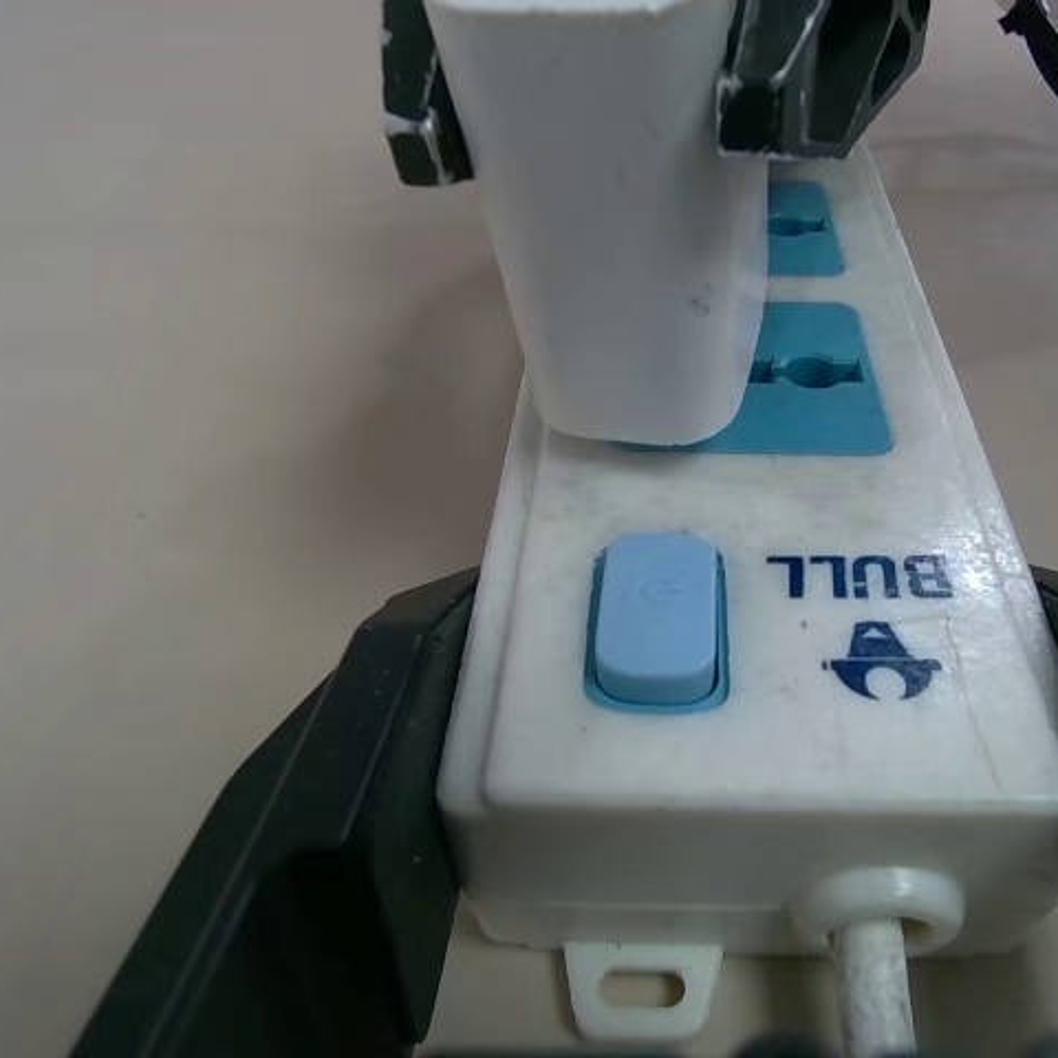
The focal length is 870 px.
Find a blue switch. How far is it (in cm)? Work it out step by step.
Location: (660, 594)
Endpoints: (591, 622), (721, 622)
Span in the image = 721 - 591 = 130 px
Actual span ~ 1.2 cm
Distance from the camera = focal length * actual span / span in the image = 870 * 1.2 / 130 = 8.0 cm
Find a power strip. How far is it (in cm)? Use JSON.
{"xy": [889, 761], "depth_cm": 7.4}
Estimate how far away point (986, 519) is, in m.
0.095
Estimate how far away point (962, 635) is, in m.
0.083
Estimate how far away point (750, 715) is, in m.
0.077
